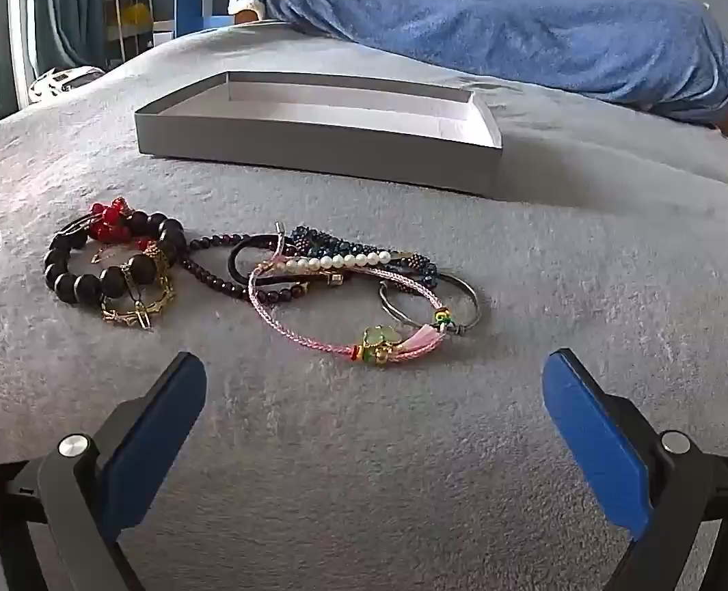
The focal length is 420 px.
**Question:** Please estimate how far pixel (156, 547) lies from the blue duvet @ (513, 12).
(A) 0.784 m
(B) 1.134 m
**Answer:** B

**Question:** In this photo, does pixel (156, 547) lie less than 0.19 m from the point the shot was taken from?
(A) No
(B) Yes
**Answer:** B

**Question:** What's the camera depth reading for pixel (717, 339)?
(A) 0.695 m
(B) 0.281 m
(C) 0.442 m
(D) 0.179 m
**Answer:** D

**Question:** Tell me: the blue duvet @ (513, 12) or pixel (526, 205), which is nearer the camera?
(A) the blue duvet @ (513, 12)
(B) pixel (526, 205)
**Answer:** B

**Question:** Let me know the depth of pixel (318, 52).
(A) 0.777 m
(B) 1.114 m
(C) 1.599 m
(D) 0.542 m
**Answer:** A

